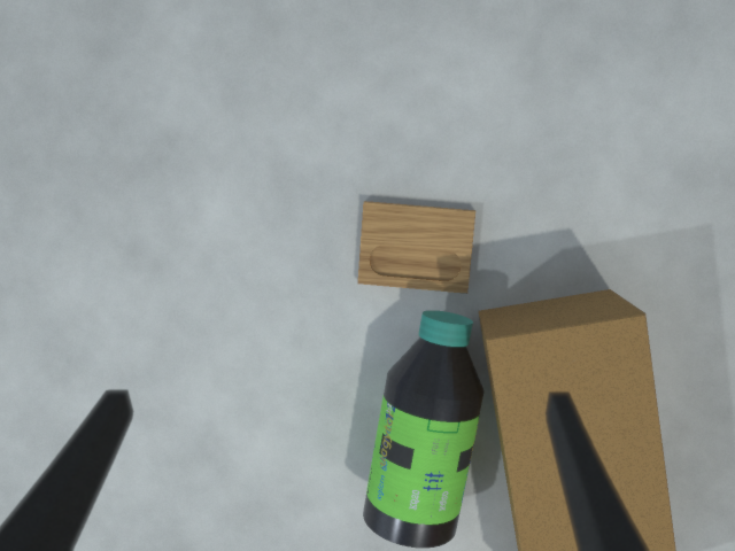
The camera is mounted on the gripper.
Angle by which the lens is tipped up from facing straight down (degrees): 11
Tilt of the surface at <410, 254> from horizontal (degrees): 0
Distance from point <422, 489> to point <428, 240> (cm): 14.4
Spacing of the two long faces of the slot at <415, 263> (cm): 1.9
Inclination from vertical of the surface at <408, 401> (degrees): 60
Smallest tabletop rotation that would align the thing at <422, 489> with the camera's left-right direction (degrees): 81
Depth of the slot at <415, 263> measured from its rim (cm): 0.3
